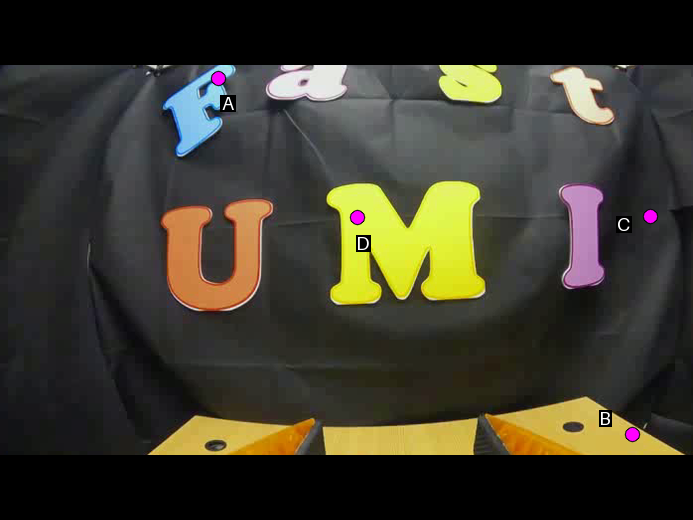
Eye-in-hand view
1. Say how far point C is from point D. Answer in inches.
About 32 in
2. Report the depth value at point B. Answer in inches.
About 14 in
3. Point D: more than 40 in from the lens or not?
No
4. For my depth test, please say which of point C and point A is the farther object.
Point A
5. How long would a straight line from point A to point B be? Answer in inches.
About 60 in
